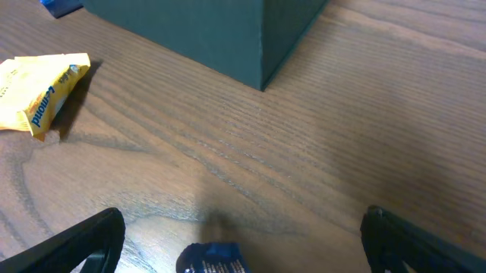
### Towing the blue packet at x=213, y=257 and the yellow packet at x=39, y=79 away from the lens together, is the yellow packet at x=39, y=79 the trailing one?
no

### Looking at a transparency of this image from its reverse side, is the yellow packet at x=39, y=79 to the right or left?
right

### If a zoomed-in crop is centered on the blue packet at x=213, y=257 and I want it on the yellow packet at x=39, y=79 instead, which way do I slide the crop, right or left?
left

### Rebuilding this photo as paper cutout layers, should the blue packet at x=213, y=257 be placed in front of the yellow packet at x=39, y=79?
yes

